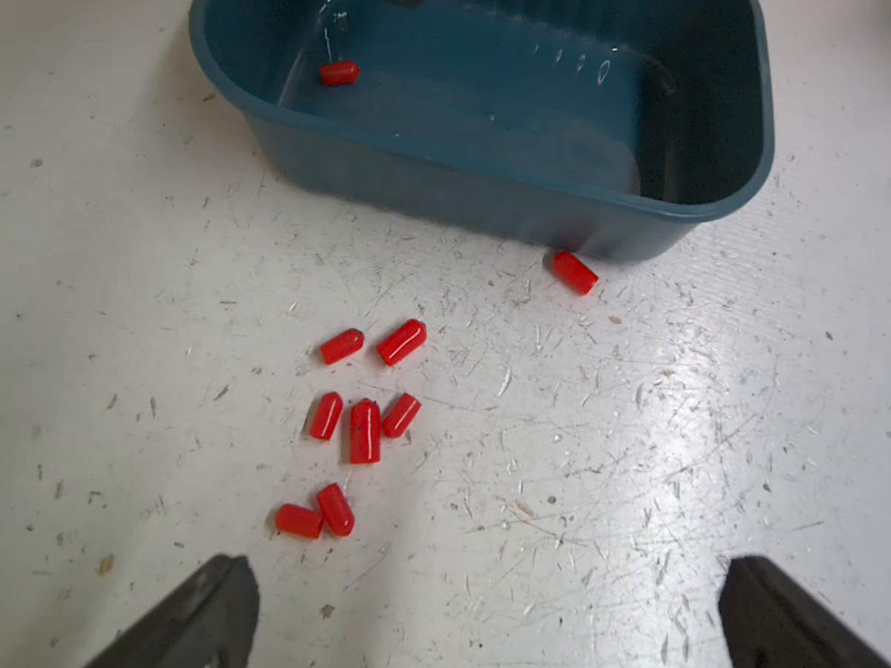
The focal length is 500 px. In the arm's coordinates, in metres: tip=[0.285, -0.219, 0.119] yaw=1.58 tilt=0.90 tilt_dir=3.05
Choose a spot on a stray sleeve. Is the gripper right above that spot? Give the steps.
Stray sleeve: pixel (573, 273)
Where the gripper would land: (457, 555)
Error right in the picture ≈ 0.053 m
Error up in the picture ≈ 0.115 m
Picture right, in the arm's axes = (cos(yaw), sin(yaw)) = (cos(1.58), sin(1.58)) = (-0.009, 1.000)
Picture up, in the arm's axes = (-sin(yaw), cos(yaw)) = (-1.000, -0.009)
Move = error right × picture right + error up × picture up = 0.053 × (-0.009, 1.000) + 0.115 × (-1.000, -0.009) = (-0.115, 0.052) m
New position = tip + move = (0.285, -0.219) + (-0.115, 0.052) = (0.170, -0.167) m
Distance to move = √((-0.115)² + 0.052²) = 0.126 m
Lined up (within 0.02 m)? 0.126 ≥ 0.02, so no
